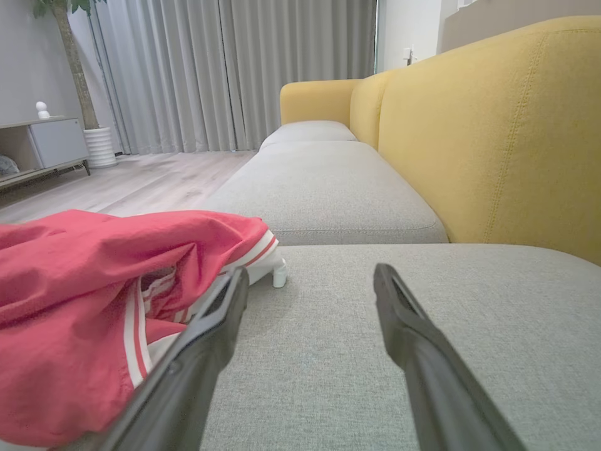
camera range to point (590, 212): 500 mm
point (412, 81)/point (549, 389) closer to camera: point (549, 389)
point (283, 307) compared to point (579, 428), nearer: point (579, 428)
